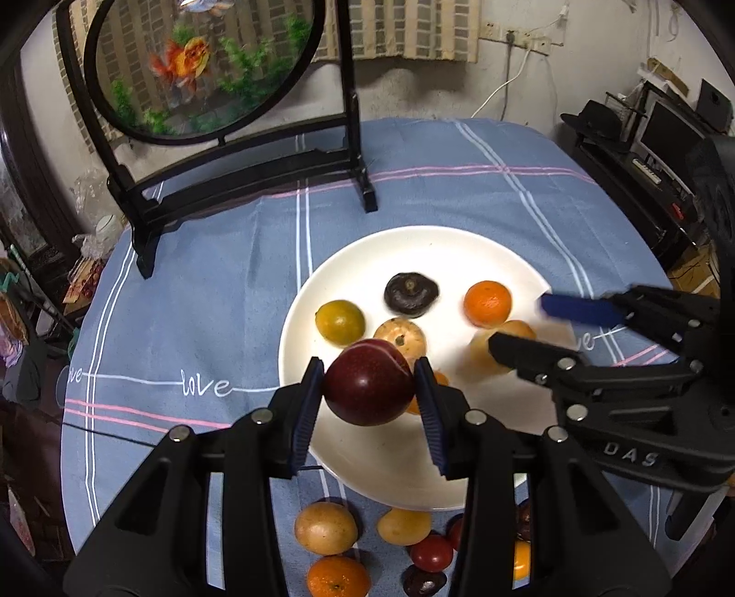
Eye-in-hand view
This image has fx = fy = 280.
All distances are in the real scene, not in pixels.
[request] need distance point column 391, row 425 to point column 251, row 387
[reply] Measured in 3D, the distance from point column 391, row 425 to point column 251, row 387 is 5.0 inches.
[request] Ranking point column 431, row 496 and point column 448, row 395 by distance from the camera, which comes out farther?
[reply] Ranking point column 431, row 496 and point column 448, row 395 by depth, the farther comes out as point column 431, row 496.
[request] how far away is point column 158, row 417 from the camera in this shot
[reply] From the lens, point column 158, row 417 is about 8.0 inches away.
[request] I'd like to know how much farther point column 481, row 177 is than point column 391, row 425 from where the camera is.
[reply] The extra depth of point column 481, row 177 over point column 391, row 425 is 6.4 inches.
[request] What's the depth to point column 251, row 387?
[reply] The z-distance from the camera to point column 251, row 387 is 8.9 inches.
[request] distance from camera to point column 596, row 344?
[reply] The camera sees point column 596, row 344 at a depth of 8.7 inches.
